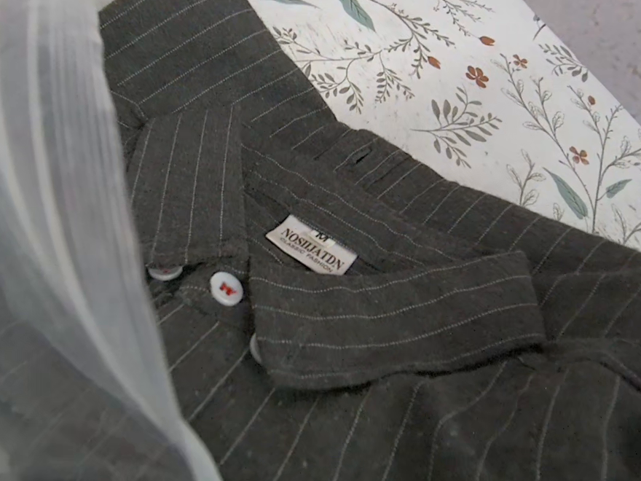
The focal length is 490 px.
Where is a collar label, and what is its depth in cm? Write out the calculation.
Pixel: (296, 237)
Edge pixels: (277, 226), (347, 270)
Apparent size = sqrt((347 - 277)^2 + (270 - 226)^2) = 83 px
Real size: about 3.5 cm
Distance from the camera = focal length * real size / apparent size = 490 * 3.5 / 83 = 20.7 cm
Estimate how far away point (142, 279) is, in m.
0.179
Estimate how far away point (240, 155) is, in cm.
21.3
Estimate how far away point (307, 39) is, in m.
0.295
